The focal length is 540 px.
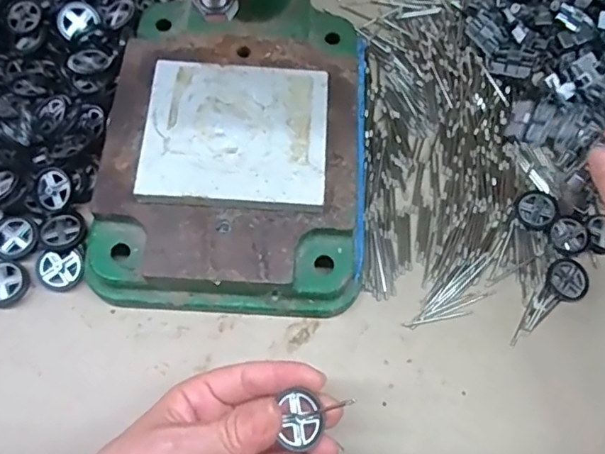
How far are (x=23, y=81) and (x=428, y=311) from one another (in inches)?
12.21

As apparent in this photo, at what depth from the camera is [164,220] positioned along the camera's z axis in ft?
1.018

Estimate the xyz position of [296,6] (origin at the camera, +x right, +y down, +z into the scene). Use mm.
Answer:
(-4, -158, 385)

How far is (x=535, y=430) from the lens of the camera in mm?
312

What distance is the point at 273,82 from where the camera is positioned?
0.335m

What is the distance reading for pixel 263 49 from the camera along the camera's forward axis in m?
0.359

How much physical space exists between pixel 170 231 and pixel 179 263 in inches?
0.80

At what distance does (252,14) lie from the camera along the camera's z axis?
373 millimetres

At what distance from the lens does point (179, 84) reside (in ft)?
1.086

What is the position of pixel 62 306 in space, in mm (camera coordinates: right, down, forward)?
(-145, 48, 328)

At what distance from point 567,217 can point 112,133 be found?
0.298 meters

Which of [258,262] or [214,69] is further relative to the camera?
[214,69]

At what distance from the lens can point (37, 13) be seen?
1.245 feet

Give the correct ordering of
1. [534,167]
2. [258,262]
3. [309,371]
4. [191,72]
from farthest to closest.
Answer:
[534,167], [191,72], [258,262], [309,371]

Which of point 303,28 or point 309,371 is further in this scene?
point 303,28

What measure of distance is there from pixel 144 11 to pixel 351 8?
0.159 meters

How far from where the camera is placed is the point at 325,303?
0.323 metres

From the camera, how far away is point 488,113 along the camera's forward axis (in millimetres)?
388

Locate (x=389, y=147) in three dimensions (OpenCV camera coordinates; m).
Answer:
(0.062, -0.056, 0.377)

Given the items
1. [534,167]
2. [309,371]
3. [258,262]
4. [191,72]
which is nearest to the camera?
[309,371]

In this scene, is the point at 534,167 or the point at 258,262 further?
the point at 534,167

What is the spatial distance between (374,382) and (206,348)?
102mm

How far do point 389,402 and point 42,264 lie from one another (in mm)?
223
